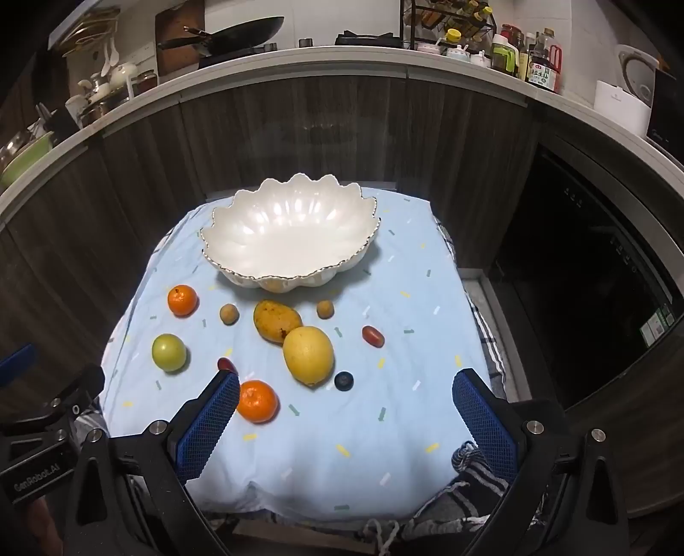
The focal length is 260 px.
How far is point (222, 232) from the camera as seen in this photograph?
40.4 cm

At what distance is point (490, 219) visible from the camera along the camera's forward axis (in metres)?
0.77

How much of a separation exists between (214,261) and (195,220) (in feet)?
0.84

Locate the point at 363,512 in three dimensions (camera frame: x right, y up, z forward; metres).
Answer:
(0.017, -0.209, 0.188)

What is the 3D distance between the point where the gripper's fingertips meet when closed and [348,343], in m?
0.19

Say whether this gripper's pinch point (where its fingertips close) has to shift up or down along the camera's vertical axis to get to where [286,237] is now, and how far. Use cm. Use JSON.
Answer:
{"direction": "up", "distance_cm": 13.5}

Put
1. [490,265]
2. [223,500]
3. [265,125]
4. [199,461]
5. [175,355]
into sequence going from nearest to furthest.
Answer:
[199,461] → [223,500] → [175,355] → [265,125] → [490,265]

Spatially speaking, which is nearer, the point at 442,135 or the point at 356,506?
the point at 356,506

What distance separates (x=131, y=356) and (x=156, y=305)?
96 millimetres

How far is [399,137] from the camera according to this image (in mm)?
584

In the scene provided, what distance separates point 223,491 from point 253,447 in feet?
0.21

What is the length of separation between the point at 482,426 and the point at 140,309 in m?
0.47

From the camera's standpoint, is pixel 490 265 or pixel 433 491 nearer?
pixel 433 491

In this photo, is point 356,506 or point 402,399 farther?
point 402,399

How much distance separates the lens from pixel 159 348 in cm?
25.6

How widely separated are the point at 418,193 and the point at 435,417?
644 millimetres

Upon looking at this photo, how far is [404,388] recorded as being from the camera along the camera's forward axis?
0.27m

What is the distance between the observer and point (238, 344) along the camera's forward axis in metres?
0.31

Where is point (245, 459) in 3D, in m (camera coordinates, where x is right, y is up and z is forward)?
(-0.104, -0.171, 0.218)

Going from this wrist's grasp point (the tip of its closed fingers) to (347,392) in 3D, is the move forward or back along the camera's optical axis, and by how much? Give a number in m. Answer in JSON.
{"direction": "forward", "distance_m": 0.144}

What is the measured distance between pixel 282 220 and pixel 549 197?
68.9 cm

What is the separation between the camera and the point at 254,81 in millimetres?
449

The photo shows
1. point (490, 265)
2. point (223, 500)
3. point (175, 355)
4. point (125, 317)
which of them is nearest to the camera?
point (223, 500)

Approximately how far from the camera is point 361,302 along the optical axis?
0.35 metres

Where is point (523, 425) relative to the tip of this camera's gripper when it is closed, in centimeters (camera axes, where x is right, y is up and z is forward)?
(5.6, -0.6, -6.7)

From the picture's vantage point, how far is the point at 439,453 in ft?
0.73

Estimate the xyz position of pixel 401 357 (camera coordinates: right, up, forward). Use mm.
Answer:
(65, -75, 299)
